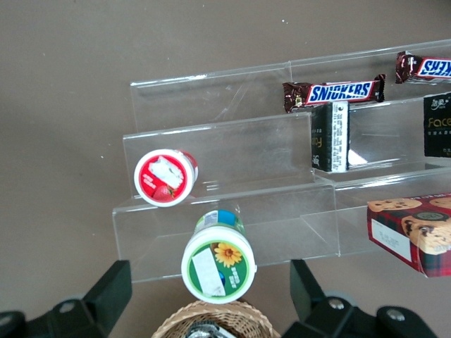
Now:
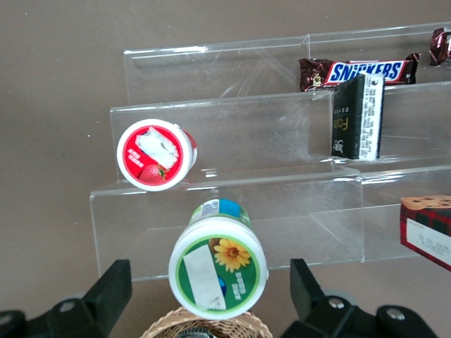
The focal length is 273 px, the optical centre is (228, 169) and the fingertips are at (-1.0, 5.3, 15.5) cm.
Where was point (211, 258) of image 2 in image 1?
[213, 258]
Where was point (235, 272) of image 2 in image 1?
[231, 267]
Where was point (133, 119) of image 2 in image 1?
[143, 144]
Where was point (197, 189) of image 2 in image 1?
[200, 203]
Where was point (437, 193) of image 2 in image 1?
[396, 197]
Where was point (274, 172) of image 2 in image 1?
[263, 184]
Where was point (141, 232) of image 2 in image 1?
[156, 239]
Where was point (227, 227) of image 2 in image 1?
[223, 234]
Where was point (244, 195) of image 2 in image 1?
[238, 205]
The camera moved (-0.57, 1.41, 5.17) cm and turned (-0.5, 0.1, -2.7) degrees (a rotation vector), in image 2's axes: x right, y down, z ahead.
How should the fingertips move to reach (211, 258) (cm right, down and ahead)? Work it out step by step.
Same point in image 1: (213, 258)
Lens distortion: small
Corrected for the turn = (213, 258) rotated by (0.5, -0.1, 2.7) degrees = (208, 255)
Parallax in x = 208 - 211 = -3 px, too small to triangulate
Estimated depth ≈ 14.5 cm
Right of the camera = (x - centre x) × depth / focal length = (211 - 228) × 14.5 / 273 = -0.9 cm
Down from the camera = (y - centre y) × depth / focal length = (258 - 169) × 14.5 / 273 = 4.7 cm
From the fingertips = (right, down, depth) - fingertips = (-0.9, 4.7, 14.5) - (-1.0, 5.3, 15.5) = (0.1, -0.6, -1.0) cm
If I closed now, would that point be between the fingertips? yes
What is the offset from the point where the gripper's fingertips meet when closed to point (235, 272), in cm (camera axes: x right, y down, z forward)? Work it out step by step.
Same point in image 1: (231, 267)
Lens distortion: small
Corrected for the turn = (231, 267) rotated by (0.5, -0.1, 2.7) degrees = (226, 264)
Parallax in x = 226 - 235 = -9 px, too small to triangulate
Estimated depth ≈ 14.7 cm
Right of the camera = (x - centre x) × depth / focal length = (235 - 228) × 14.7 / 273 = 0.4 cm
Down from the camera = (y - centre y) × depth / focal length = (272 - 169) × 14.7 / 273 = 5.5 cm
From the fingertips = (right, down, depth) - fingertips = (0.4, 5.5, 14.7) - (-1.0, 5.3, 15.5) = (1.4, 0.2, -0.8) cm
If I closed now, would that point be between the fingertips? yes
